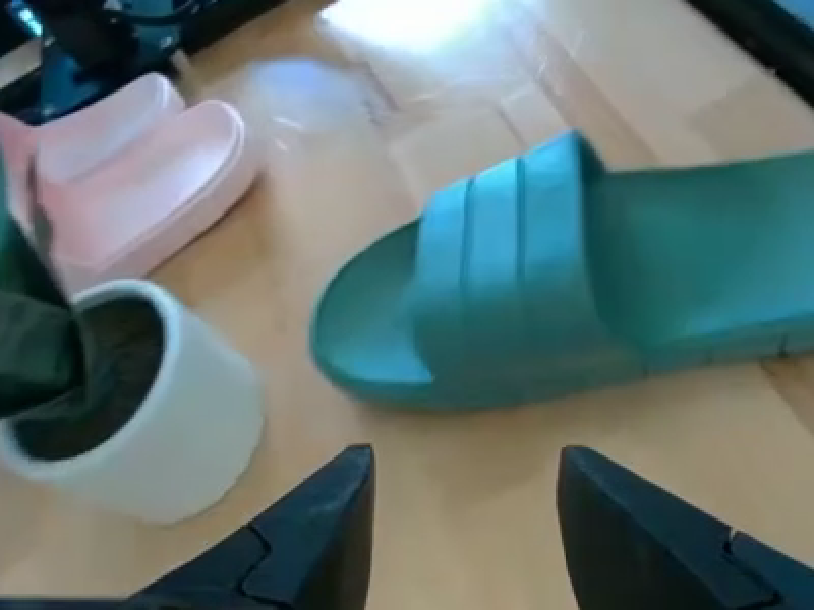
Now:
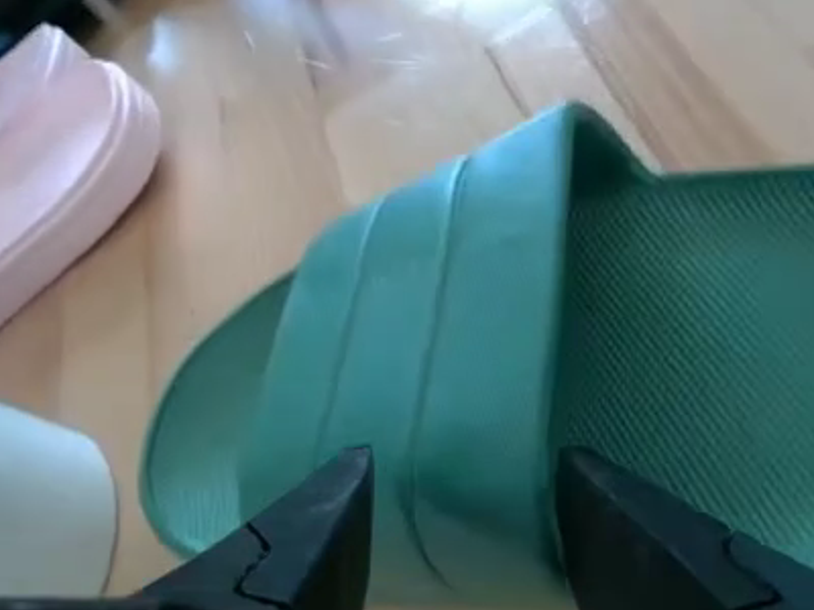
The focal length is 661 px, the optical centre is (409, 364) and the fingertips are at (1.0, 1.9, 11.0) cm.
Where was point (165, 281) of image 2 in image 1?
[275, 250]
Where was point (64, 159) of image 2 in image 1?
[184, 168]
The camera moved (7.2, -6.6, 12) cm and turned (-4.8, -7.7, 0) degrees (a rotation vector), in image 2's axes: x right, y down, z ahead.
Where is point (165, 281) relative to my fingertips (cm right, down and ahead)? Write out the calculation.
Match in image 1: (275, 250)
Lens distortion: small
Without the rotation = (275, 250) rotated by (4.8, 7.7, 0) degrees = (364, 195)
Parallax in x = 364 - 165 = 199 px
Pixels from centre = 364 - 409 = -45 px
Depth = (focal length * move right - pixels from centre * move ahead) / parallax = (661 * 7.2 - (-45) * 12) / 199 = (4759.2 - (-540)) / 199 = 5299.2 / 199 = 26.6 cm
Right of the camera = (x - centre x) * depth / focal length = (165 - 409) * 26.6 / 661 = -9.8 cm
Down from the camera = (y - centre y) * depth / focal length = (281 - 364) * 26.6 / 661 = -3.3 cm
From the fingertips = (right, down, depth) - fingertips = (-9.8, -3.3, 26.6) - (1.0, 1.9, 11.0) = (-10.8, -5.2, 15.6) cm
Would closing now pinch that exact spot? no
